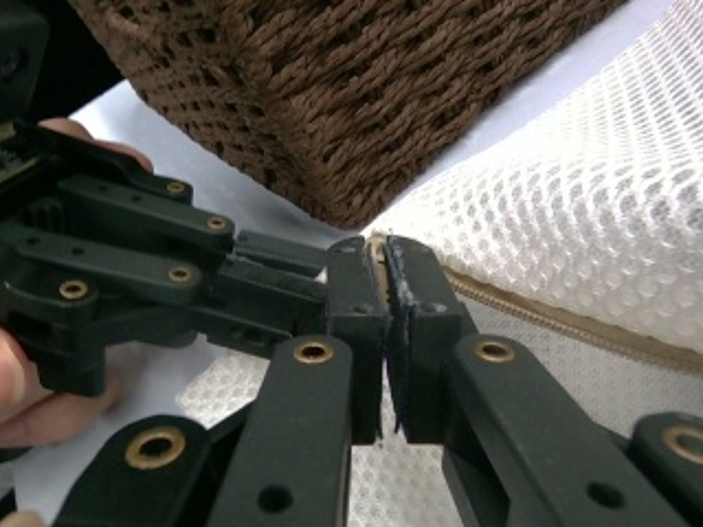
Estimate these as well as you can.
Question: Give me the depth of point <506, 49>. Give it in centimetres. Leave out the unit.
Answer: 18.5

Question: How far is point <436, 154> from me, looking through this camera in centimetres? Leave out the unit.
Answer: 19.4

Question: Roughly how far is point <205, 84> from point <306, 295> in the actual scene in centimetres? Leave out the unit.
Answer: 11.3

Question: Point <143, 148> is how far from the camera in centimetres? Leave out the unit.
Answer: 31.1

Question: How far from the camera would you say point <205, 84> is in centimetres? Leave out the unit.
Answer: 18.6

